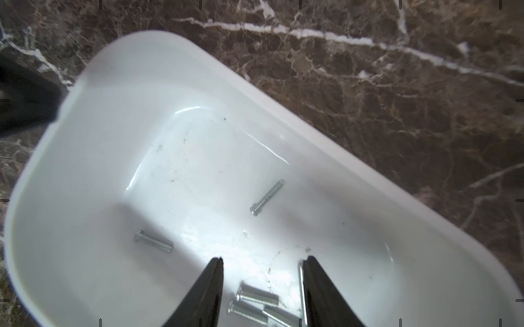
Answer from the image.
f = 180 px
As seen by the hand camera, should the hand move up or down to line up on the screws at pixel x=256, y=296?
Down from the camera's view.
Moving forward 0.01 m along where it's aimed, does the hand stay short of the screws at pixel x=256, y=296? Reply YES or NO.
YES
